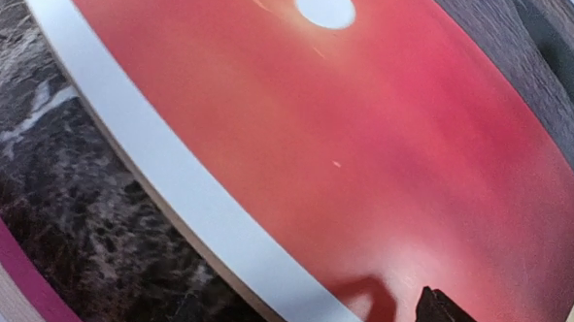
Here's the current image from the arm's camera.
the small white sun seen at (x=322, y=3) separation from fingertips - 4.6 in
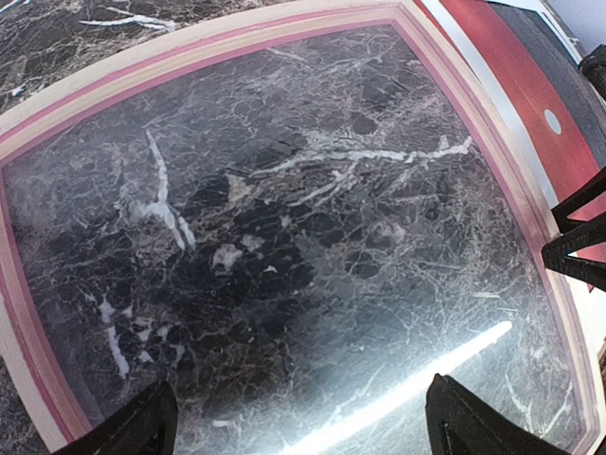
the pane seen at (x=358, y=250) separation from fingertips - 3.6 in
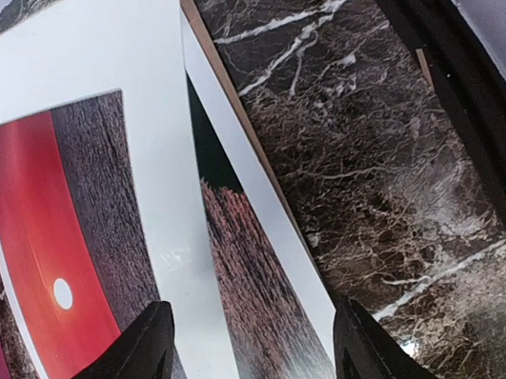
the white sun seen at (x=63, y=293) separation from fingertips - 8.4 in
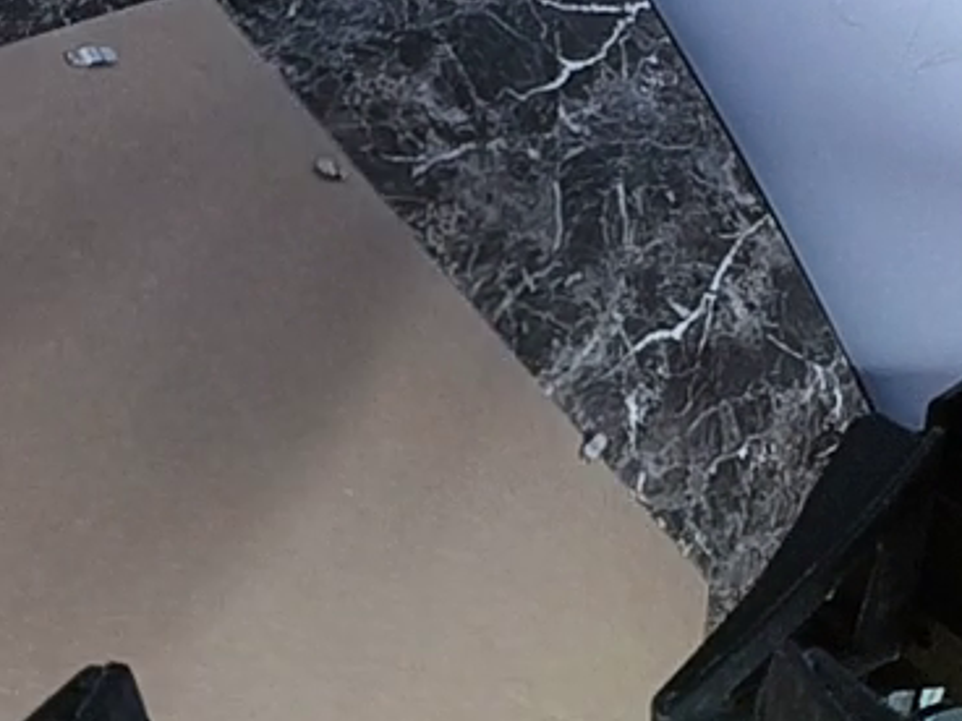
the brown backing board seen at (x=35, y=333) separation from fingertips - 10.3 in
